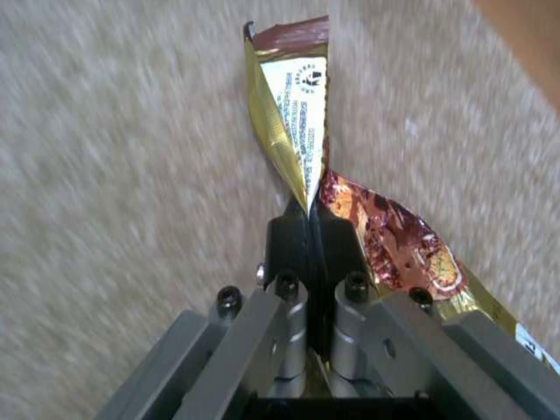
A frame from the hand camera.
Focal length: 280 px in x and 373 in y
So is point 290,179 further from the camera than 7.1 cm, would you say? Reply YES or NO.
YES
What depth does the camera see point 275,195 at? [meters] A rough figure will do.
0.14
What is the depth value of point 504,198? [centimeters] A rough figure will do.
17
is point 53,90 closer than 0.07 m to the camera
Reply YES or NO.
NO
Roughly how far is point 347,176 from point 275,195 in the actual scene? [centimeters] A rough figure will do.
4
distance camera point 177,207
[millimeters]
127
